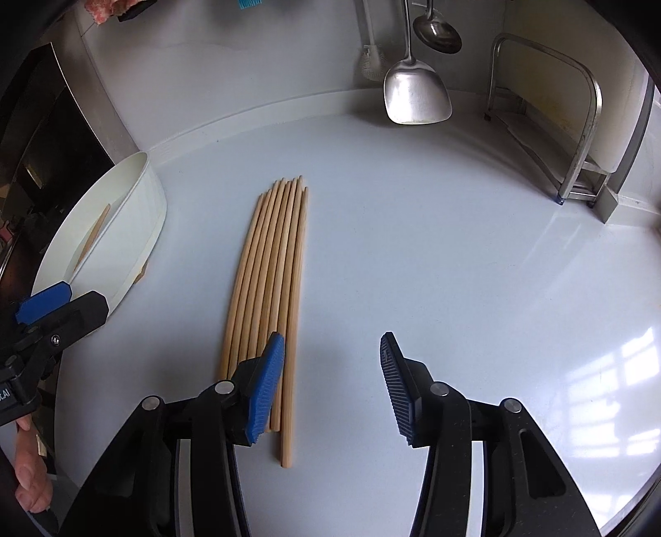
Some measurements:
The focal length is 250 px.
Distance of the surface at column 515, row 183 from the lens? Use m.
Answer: around 0.220 m
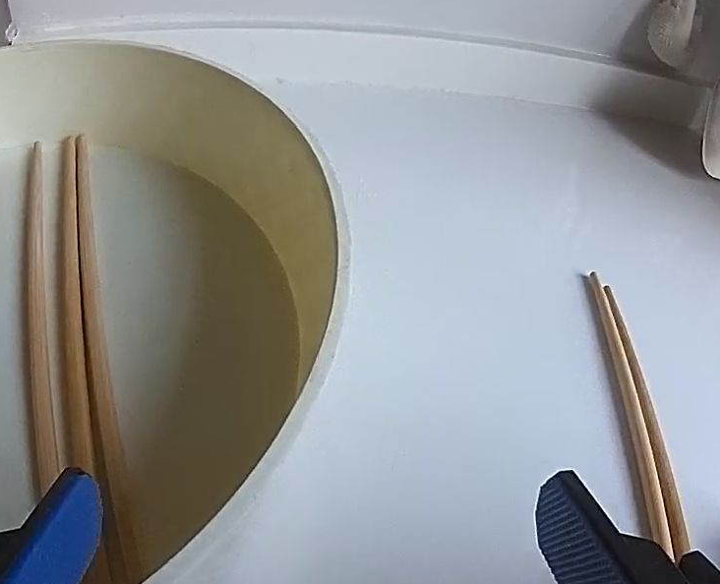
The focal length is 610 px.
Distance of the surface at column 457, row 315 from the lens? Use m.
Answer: around 0.275 m
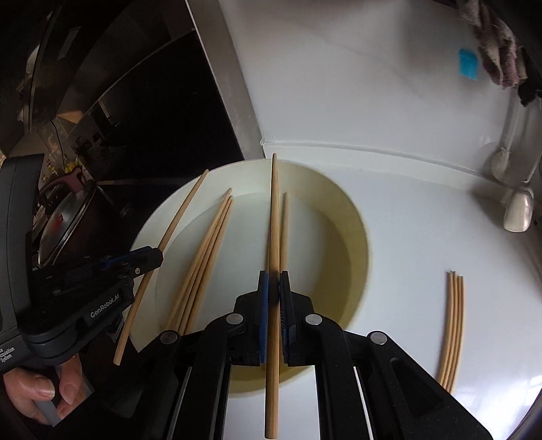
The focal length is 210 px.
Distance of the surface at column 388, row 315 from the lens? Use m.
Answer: around 0.199 m
